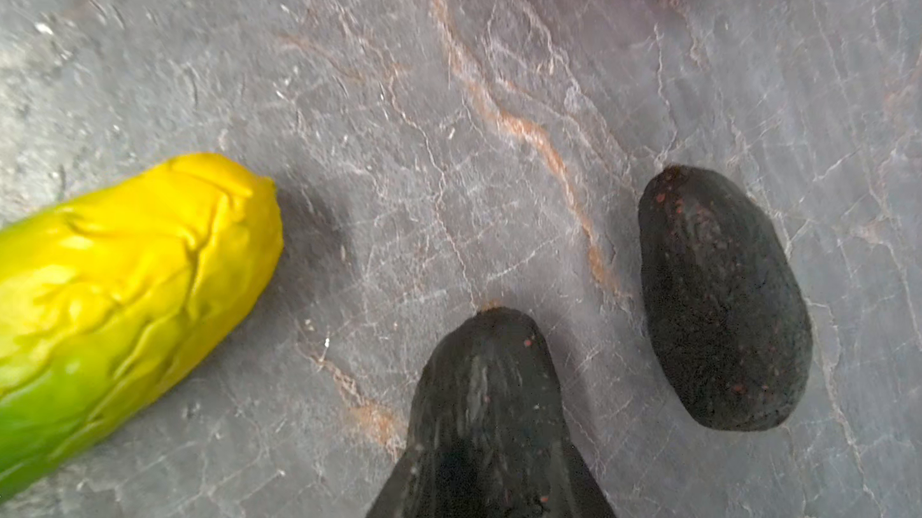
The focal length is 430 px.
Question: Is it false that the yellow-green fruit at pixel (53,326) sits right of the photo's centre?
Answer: yes

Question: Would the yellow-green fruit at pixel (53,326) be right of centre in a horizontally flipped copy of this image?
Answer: yes

